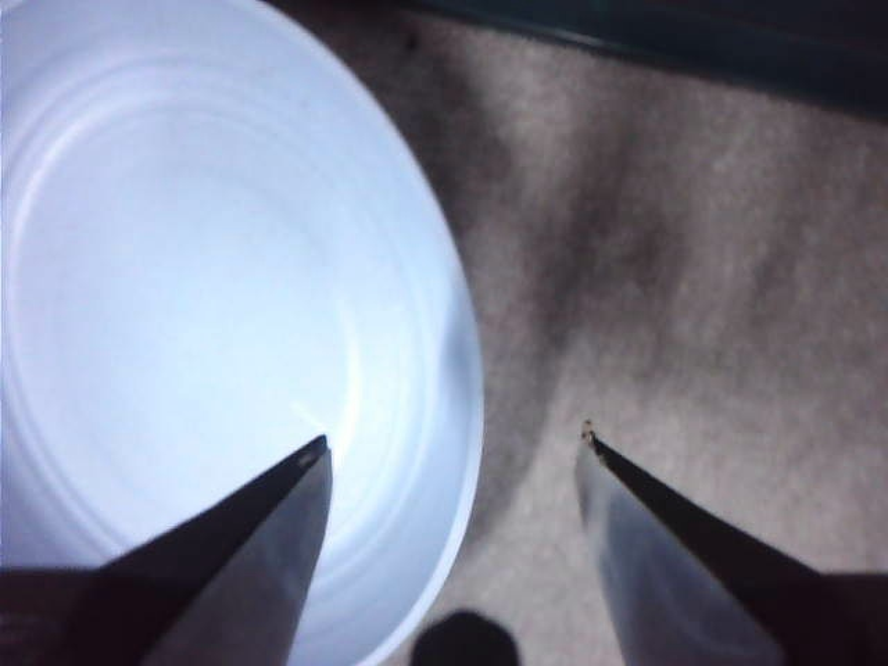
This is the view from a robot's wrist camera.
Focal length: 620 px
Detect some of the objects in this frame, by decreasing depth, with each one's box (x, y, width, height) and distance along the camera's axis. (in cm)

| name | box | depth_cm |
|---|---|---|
| white plate | [3, 0, 478, 665] | 17.7 |
| dark green tray | [411, 0, 477, 118] | 12.2 |

